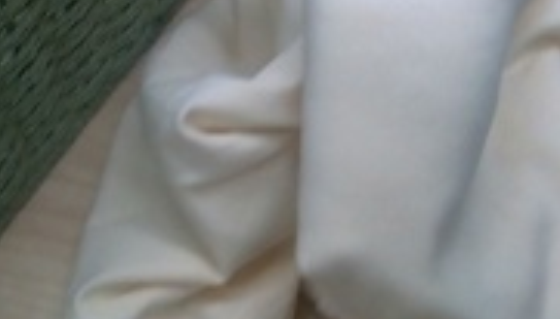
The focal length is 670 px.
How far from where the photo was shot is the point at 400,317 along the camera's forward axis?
0.585 ft

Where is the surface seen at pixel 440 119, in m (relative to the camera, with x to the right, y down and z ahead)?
(0.038, -0.010, 0.162)

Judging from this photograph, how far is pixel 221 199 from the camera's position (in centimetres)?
19.1

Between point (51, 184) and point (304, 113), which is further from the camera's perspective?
point (51, 184)

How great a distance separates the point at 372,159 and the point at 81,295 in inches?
3.73

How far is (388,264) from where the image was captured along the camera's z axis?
167mm

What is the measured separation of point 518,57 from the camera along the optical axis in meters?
0.219

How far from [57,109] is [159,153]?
60mm

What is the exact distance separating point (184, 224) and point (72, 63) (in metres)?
0.072

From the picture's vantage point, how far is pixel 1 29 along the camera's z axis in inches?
7.07

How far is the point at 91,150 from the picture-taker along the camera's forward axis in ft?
0.825

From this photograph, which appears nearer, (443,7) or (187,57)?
(443,7)

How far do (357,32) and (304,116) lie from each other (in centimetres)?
2.4

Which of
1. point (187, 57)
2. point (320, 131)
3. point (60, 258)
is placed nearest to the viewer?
point (320, 131)

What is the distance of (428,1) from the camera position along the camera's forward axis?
166 millimetres

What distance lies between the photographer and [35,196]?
9.43 inches

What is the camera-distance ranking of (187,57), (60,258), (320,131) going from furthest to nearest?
(187,57), (60,258), (320,131)

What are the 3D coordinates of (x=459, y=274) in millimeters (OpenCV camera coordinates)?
(44, 28, 175)

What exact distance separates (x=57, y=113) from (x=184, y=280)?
0.255 feet

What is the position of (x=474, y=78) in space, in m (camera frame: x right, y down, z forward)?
(0.046, -0.020, 0.164)

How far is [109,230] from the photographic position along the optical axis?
0.215 metres

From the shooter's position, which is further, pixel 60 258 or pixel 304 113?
pixel 60 258
